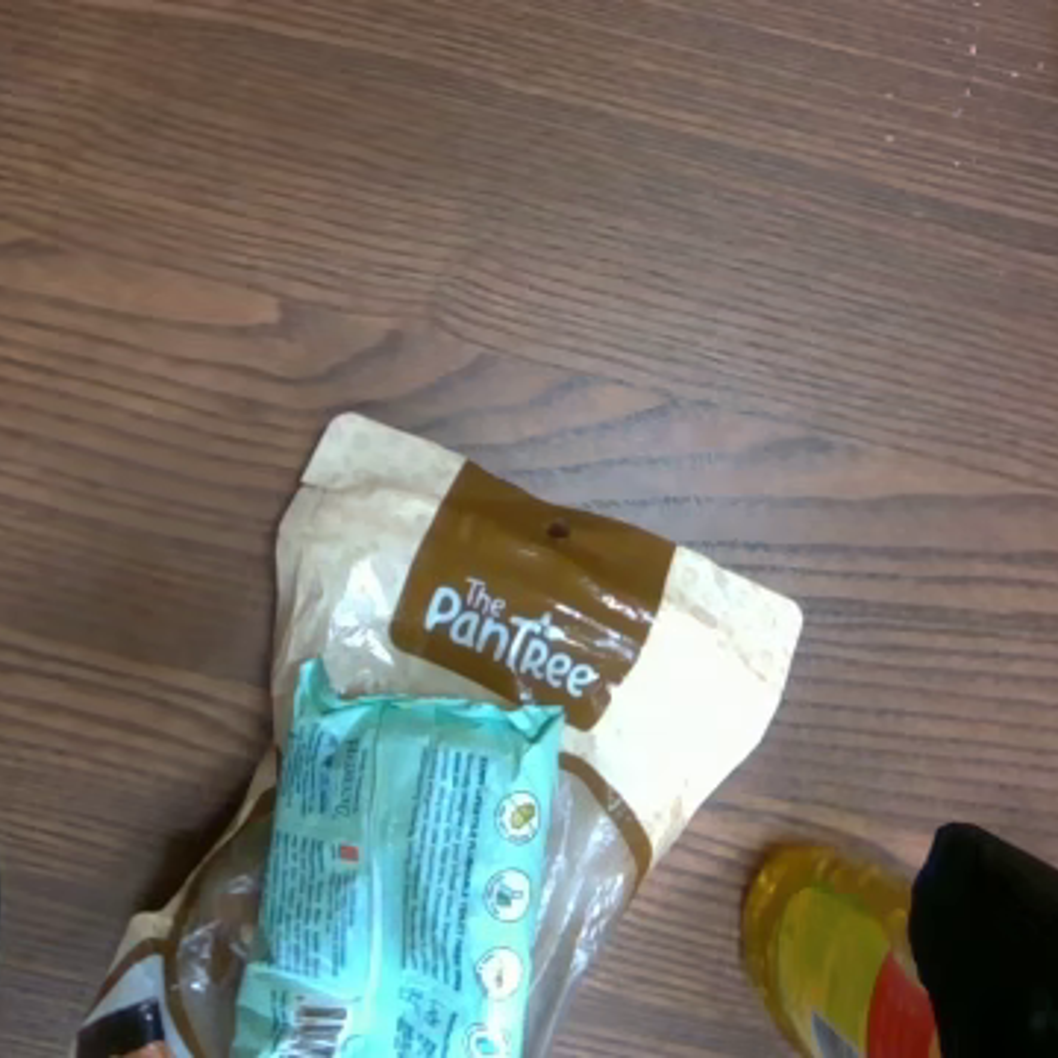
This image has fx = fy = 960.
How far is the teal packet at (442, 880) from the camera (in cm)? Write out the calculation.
True size ≈ 7.1 cm
Edges: (268, 858), (539, 893)
Size in pixels = √((539 − 268)² + (893 − 858)²) = 273 px
Distance from the camera = focal length × true size / size in pixels = 960 × 7.1 / 273 = 25.0 cm
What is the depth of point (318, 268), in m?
0.310
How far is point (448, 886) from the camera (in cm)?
23.7
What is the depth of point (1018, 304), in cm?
32.3
